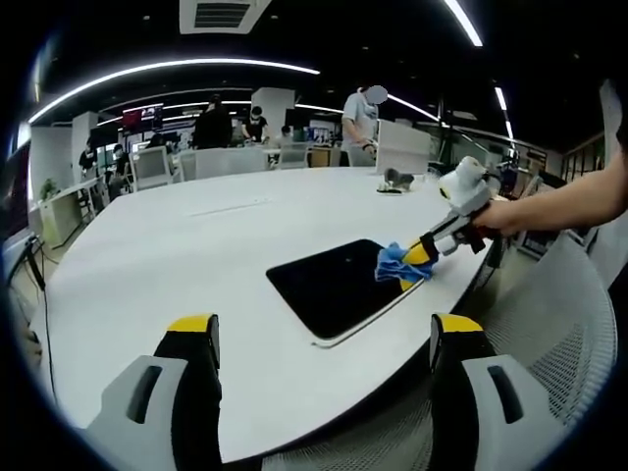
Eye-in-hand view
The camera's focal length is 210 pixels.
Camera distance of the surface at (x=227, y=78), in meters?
4.070 m
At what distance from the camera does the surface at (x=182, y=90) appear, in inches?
143.2 in
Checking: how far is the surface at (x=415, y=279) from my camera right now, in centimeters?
31.3 cm
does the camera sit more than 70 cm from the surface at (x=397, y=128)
Yes
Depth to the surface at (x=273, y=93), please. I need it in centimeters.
506.5 cm
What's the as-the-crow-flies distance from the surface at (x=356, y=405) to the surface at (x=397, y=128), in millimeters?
1542 mm
